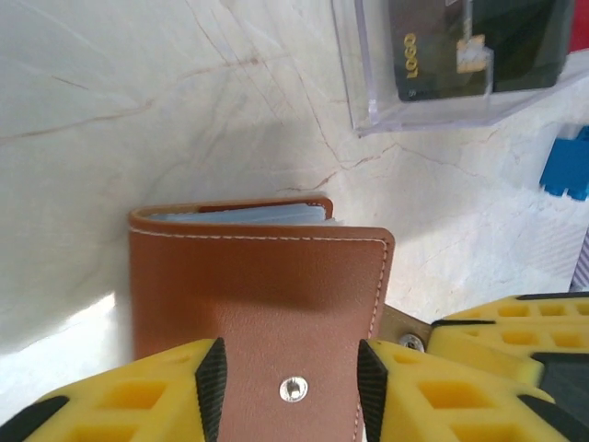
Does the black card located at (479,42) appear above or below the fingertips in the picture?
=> Above.
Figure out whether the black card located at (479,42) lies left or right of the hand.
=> right
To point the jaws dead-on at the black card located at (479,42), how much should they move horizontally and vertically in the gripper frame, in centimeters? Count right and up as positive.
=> 6.5, 7.4
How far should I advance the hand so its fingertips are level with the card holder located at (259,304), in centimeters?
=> 1.3
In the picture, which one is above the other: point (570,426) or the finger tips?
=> The finger tips.
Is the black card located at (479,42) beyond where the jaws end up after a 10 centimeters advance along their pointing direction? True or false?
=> False.
